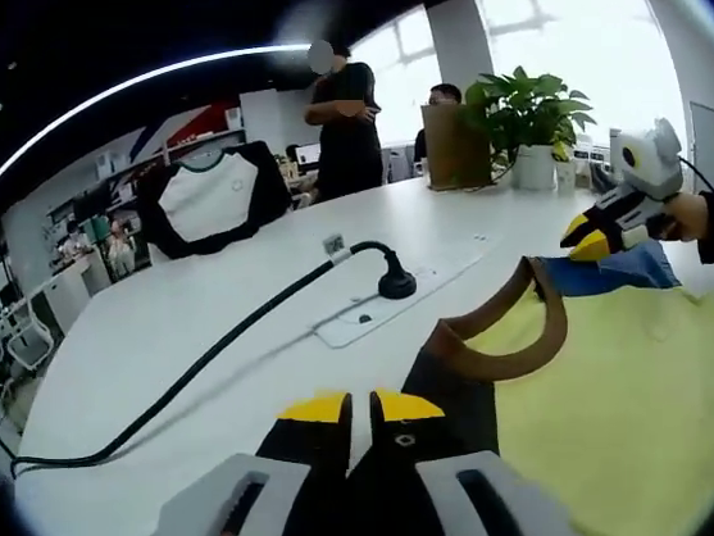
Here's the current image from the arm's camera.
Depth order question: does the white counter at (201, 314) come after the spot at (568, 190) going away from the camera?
no
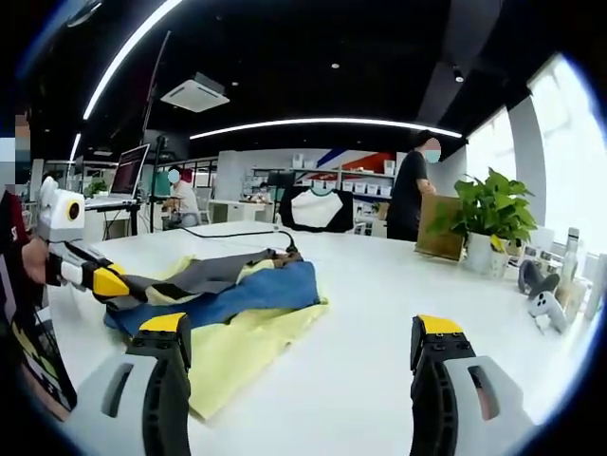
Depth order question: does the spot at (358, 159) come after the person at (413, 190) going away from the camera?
yes
